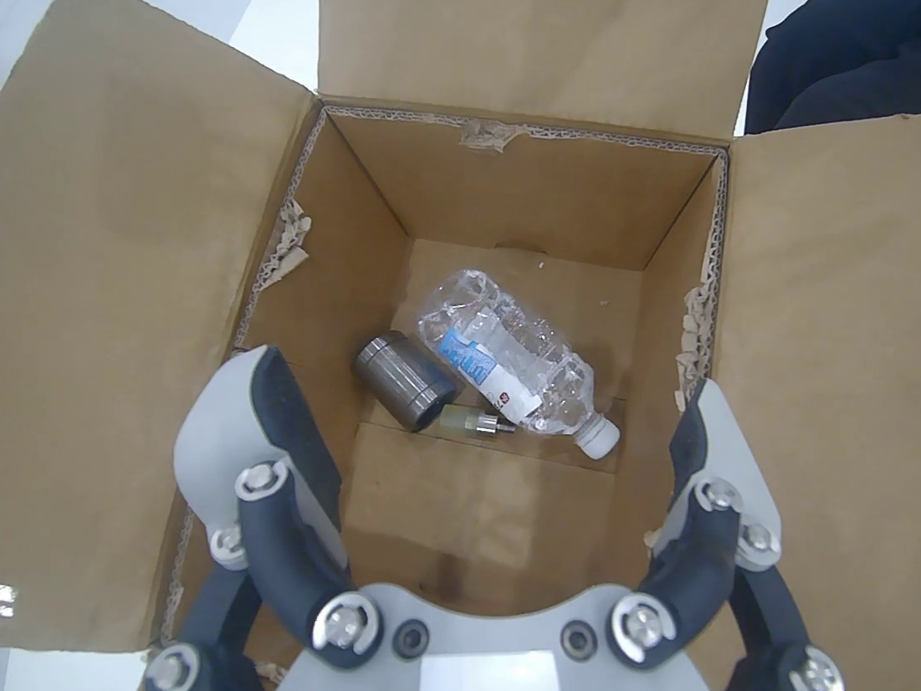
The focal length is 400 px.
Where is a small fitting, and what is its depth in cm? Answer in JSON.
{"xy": [477, 422], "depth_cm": 32.6}
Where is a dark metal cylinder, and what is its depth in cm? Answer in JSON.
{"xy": [406, 388], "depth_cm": 30.5}
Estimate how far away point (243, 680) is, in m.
0.067
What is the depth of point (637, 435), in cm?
27.4
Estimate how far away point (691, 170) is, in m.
0.215
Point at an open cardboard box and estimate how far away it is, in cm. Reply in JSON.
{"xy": [533, 28], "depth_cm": 19.3}
